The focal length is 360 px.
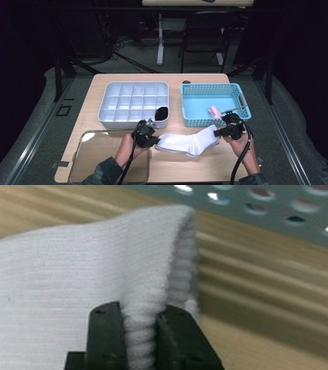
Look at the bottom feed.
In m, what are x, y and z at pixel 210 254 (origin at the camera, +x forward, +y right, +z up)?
(0.176, 0.021, 0.010)

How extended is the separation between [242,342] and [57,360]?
8.2cm

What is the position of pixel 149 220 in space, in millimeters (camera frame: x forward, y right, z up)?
(137, -6, 21)

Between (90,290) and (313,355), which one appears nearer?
(90,290)

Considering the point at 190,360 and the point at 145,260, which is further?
the point at 145,260

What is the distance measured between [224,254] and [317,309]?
0.05 m

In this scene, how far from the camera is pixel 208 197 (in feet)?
0.52

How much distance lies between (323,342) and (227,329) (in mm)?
40

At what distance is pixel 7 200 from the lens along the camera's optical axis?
0.19 metres

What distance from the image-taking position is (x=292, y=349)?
16.4 centimetres

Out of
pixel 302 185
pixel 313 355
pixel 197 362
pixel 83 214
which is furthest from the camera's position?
pixel 83 214

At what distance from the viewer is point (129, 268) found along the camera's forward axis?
0.13 metres

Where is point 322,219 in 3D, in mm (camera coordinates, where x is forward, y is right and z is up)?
(144, 56, 21)

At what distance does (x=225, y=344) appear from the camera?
0.547ft

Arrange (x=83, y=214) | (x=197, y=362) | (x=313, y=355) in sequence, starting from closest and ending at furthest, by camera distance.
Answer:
(x=197, y=362)
(x=313, y=355)
(x=83, y=214)

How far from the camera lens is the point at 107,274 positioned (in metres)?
0.14

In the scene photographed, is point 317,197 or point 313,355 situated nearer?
point 317,197

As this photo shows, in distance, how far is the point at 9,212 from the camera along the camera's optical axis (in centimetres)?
18.9

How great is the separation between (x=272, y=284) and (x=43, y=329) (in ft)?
0.33

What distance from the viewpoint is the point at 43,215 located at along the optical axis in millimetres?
186

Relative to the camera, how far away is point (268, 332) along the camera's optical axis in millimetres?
166

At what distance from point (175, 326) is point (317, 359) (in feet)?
0.31

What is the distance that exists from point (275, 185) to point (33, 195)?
122 millimetres
